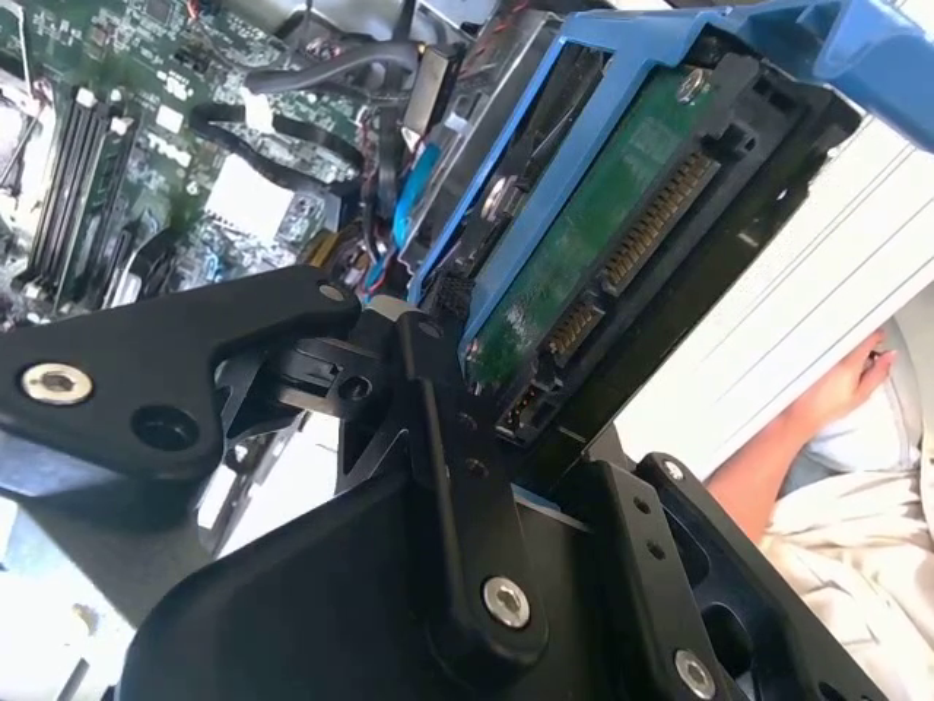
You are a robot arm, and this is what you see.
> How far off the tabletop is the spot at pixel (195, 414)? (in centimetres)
30.7
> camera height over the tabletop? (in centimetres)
36.2
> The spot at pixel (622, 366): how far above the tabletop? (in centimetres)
28.2
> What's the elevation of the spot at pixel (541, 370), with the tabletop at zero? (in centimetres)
27.9
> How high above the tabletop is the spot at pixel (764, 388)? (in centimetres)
0.0
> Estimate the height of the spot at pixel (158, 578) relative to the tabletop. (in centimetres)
32.3
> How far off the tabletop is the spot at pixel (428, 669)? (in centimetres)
33.1
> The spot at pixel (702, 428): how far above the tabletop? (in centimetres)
0.0
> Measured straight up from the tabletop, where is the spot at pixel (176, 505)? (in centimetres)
31.7
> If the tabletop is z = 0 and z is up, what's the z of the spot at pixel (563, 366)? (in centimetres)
27.9
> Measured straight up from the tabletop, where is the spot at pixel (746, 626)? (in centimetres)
31.3
